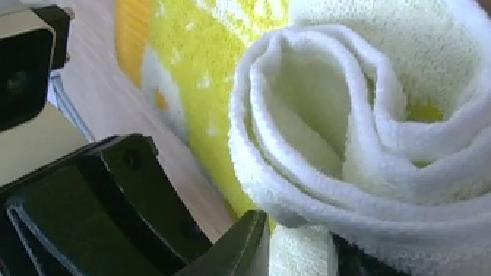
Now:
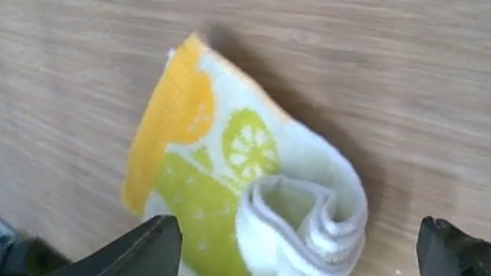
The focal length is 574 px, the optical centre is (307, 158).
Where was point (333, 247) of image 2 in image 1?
moved
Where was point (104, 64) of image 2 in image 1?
hidden
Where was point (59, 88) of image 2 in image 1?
hidden
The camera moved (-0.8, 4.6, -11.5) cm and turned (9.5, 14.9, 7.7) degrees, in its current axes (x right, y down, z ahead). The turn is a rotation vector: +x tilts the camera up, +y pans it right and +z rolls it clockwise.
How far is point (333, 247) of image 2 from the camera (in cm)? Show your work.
Same point in image 1: it moved, so can't triangulate
Depth ≈ 20.9 cm
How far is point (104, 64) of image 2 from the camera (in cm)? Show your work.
Same point in image 1: hidden, so can't triangulate
Depth ≈ 36.2 cm
